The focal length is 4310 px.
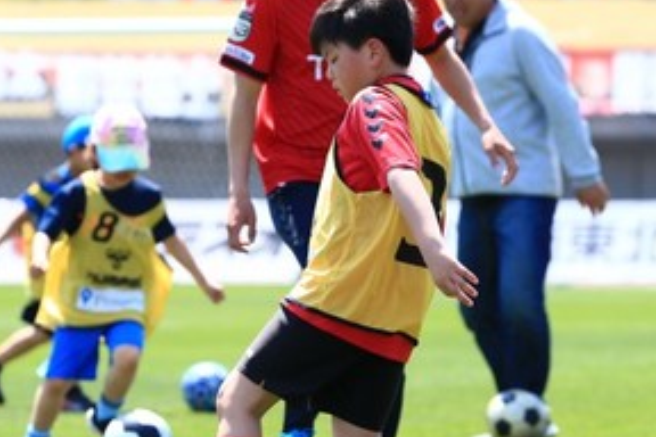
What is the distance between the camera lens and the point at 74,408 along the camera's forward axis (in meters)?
24.1

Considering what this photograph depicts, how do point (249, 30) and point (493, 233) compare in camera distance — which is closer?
point (249, 30)

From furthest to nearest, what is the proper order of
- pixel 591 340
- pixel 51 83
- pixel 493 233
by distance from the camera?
pixel 51 83, pixel 591 340, pixel 493 233

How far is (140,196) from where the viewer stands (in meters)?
20.6

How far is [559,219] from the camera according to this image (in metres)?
49.2

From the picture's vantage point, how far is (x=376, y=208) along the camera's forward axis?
12211 mm

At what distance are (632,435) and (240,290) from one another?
2498 centimetres

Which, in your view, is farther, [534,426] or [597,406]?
[597,406]

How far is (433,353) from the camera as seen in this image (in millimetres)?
32034

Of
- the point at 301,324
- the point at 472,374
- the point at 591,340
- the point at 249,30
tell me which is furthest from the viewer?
the point at 591,340

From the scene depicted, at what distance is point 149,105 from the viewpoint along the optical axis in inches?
2824

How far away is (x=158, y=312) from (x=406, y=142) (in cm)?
952

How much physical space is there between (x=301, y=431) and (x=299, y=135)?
103 cm

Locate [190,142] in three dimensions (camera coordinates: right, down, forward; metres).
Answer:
(-1.92, -1.06, 59.94)

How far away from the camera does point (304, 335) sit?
40.4ft

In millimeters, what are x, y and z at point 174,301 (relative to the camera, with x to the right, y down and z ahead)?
(-1565, 846, 43844)

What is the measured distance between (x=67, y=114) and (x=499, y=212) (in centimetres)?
5033

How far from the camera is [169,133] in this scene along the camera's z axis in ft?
199

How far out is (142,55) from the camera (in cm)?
7590

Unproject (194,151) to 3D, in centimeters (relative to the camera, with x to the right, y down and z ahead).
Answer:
(-185, -93, 5968)

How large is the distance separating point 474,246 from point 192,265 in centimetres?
132

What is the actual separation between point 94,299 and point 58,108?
49854mm
